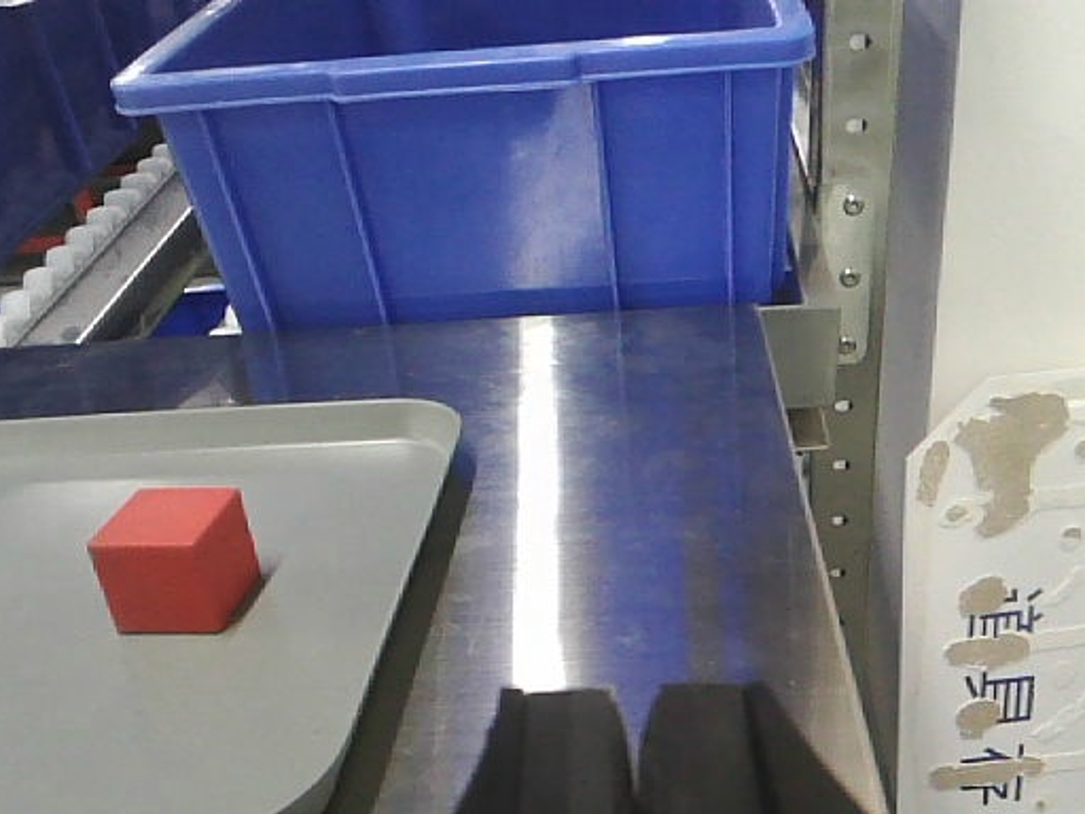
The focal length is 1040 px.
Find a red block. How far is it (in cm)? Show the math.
Location: (170, 560)
Opposite edges: (94, 559), (257, 559)
Size in the image = 257 - 94 = 163 px
True size ≈ 5.3 cm
Depth = focal length · true size / size in the image = 1040 · 5.3 / 163 = 33.8 cm
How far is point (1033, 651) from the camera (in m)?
0.957
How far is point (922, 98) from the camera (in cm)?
76.7
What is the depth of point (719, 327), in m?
0.548
